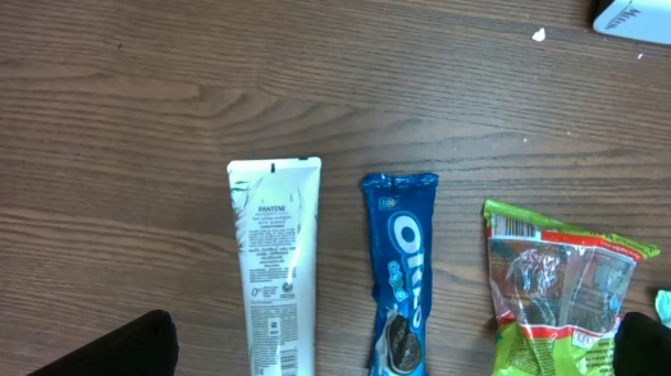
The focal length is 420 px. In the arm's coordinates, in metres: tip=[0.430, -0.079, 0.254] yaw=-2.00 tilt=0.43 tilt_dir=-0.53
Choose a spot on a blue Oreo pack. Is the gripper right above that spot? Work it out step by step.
Blue Oreo pack: pixel (401, 195)
Going straight down, the gripper lands at: (374, 223)
Gap right in the image ≈ 0.021 m
Gap up in the image ≈ 0.023 m
Image right, in the arm's axes = (cos(yaw), sin(yaw)) = (cos(-2.00), sin(-2.00)) = (-0.416, -0.909)
Image up, in the arm's axes = (-sin(yaw), cos(yaw)) = (0.909, -0.416)
Move = gap right × image right + gap up × image up = 0.021 × (-0.416, -0.909) + 0.023 × (0.909, -0.416) = (0.012, -0.029) m
Target = tip + move = (0.430, -0.079) + (0.012, -0.029) = (0.442, -0.108) m
Length of the move = √(0.012² + (-0.029)²) = 0.031 m
Lined up (within 0.02 m)? 0.031 ≥ 0.02, so no
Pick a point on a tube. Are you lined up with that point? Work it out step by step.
Tube: pixel (273, 183)
Going straight down, the gripper lands at: (374, 223)
Gap right in the image ≈ -0.082 m
Gap up in the image ≈ 0.031 m
Image right, in the arm's axes = (cos(yaw), sin(yaw)) = (cos(-2.00), sin(-2.00)) = (-0.416, -0.909)
Image up, in the arm's axes = (-sin(yaw), cos(yaw)) = (0.909, -0.416)
Move = gap right × image right + gap up × image up = -0.082 × (-0.416, -0.909) + 0.031 × (0.909, -0.416) = (0.062, 0.062) m
Target = tip + move = (0.430, -0.079) + (0.062, 0.062) = (0.492, -0.017) m
Length of the move = √(0.062² + 0.062²) = 0.088 m
Lined up (within 0.02 m)? 0.088 ≥ 0.02, so no
